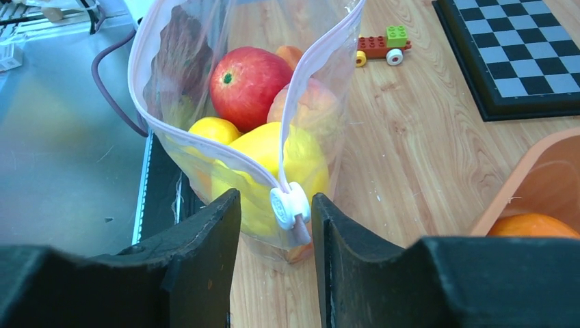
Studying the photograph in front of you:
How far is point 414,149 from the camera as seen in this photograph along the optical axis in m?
0.437

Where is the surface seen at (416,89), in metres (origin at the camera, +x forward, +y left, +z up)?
(0.494, -0.218, 0.123)

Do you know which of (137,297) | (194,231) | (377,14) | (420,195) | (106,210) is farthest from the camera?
(377,14)

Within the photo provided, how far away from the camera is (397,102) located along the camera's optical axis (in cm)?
48.5

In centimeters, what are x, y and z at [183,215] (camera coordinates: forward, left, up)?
(42.1, 14.9, -7.7)

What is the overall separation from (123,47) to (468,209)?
719mm

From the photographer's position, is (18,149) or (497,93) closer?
(497,93)

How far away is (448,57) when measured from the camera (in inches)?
20.59

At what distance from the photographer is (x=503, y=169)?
0.407m

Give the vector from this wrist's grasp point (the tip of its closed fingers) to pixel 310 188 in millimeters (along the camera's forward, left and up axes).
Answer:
(17, -19, 3)

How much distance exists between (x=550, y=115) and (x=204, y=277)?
1.811 feet

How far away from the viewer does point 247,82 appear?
240 mm

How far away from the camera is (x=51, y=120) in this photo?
0.549 metres

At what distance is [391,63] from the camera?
0.523 metres

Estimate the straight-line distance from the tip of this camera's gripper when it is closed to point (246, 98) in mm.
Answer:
119

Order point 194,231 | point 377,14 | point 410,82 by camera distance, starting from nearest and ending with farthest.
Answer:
point 194,231
point 410,82
point 377,14

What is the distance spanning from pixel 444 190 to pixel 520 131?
0.160 m

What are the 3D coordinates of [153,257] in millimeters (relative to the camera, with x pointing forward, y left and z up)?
(65, 30, -21)

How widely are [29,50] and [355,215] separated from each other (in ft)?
2.638

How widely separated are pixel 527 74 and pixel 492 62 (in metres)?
0.051

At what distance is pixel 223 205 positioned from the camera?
12.0 centimetres

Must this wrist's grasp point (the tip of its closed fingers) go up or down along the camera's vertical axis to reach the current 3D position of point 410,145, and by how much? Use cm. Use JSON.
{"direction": "up", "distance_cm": 4.4}

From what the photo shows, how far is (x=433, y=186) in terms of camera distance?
1.327 ft

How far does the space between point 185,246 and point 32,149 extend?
2.001 feet

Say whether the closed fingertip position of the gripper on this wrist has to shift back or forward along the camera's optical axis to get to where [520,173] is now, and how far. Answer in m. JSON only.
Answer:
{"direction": "forward", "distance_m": 0.077}

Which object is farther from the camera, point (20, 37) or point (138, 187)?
point (20, 37)

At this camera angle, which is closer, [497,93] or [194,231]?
[194,231]
